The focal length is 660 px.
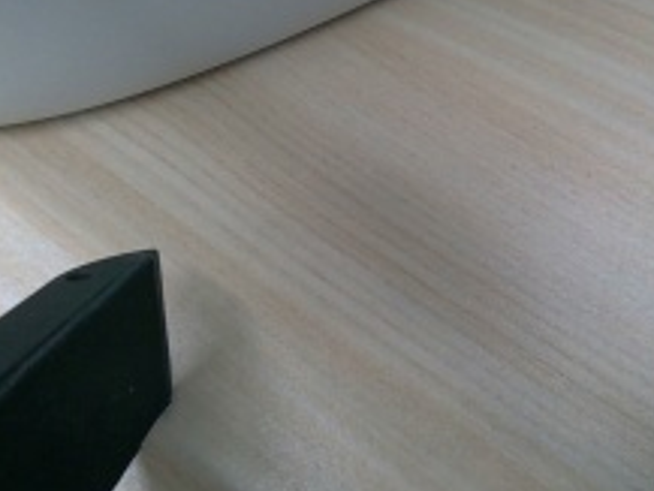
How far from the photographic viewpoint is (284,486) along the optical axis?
98 millimetres

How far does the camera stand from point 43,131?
0.132 meters

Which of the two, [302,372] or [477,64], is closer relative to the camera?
[302,372]

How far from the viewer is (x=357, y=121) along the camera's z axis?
0.407 feet

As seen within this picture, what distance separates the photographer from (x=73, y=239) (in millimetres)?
121

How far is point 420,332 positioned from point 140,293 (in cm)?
4.5

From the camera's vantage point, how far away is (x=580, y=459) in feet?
0.307

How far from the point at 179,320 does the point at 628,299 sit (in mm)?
74

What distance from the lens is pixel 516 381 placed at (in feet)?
0.327

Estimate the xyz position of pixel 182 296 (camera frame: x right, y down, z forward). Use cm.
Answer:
(-2.4, 0.8, 11.4)

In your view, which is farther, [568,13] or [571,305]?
[568,13]

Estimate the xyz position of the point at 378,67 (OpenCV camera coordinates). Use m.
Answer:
(0.010, -0.035, 0.129)

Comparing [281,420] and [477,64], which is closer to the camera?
[281,420]

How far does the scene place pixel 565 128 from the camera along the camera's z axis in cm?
11.8

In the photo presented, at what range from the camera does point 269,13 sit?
0.406 ft

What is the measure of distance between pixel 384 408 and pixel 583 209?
0.160ft

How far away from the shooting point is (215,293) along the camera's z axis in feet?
0.370

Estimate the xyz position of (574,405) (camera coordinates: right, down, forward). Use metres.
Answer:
(0.038, 0.025, 0.097)

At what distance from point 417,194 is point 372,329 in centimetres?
2.6
